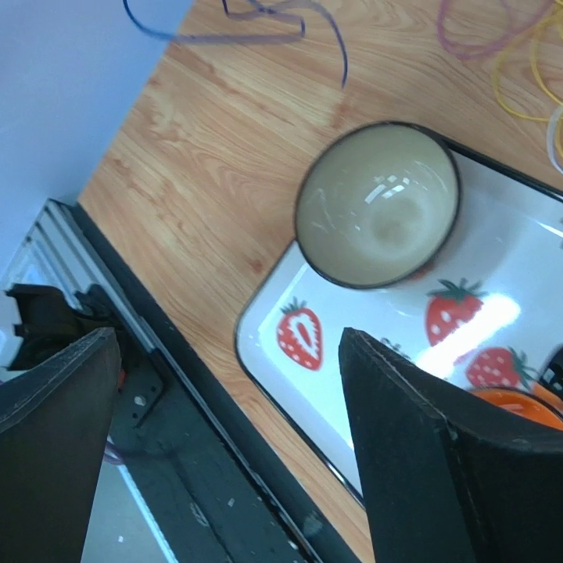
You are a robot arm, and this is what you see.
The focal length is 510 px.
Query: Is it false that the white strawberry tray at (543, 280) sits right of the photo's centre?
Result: No.
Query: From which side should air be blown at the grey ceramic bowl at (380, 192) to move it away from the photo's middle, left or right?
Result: Left.
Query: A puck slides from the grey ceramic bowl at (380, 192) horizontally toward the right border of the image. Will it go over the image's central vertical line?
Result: No.
